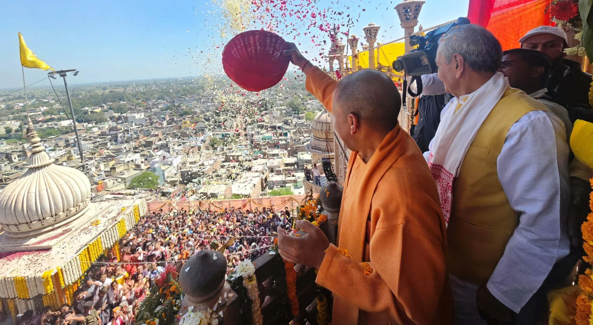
Input: will need to grip the red wicker basket at pixel 255,60, how wide is it
Output: 32 cm
Input: What distance separates the red wicker basket at pixel 255,60 from the orange marigold garland at pixel 292,287?
Output: 106 cm
Input: I want to know how far the orange marigold garland at pixel 292,287 is from the camera.
Output: 154 cm
